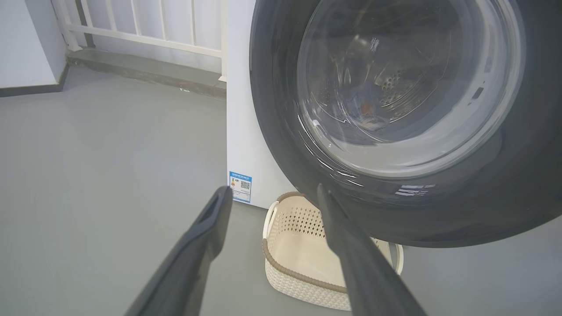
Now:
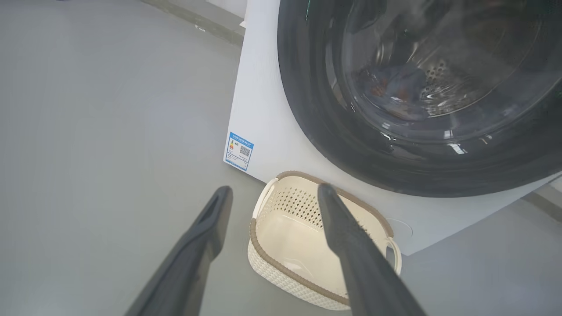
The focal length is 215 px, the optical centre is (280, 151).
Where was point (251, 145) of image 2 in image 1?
[249, 179]
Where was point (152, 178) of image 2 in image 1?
[168, 227]
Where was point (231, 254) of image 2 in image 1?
[251, 279]
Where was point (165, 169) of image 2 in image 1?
[178, 216]
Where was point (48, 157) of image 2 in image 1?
[74, 227]
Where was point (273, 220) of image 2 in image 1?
[284, 241]
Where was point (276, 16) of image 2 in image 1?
[248, 75]
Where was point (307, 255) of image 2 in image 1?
[321, 266]
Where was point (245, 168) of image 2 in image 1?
[248, 200]
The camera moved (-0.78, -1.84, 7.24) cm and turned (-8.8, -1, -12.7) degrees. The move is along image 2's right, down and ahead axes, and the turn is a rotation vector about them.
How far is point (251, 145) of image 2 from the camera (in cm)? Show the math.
In image 1: (249, 179)
Lens distortion: small
With the camera's turn undone = (249, 179) rotated by (8.8, 1, 12.7) degrees = (251, 139)
Parallax in y = 139 - 145 = -6 px, too small to triangulate
Estimated depth ≈ 49.6 cm
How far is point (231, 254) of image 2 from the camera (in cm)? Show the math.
In image 1: (251, 279)
Lens distortion: small
With the camera's turn undone = (251, 279) rotated by (8.8, 1, 12.7) degrees = (235, 230)
Parallax in y = 230 - 254 = -24 px
Pixels from centre = 230 - 151 = 79 px
Depth = (focal length × move down - pixels from centre × move ahead) / parallax = (215 × (-1.84) - 79 × 7.24) / (-24) = (-395.6 - 571.96) / (-24) = -967.56 / (-24) = 40.3 cm
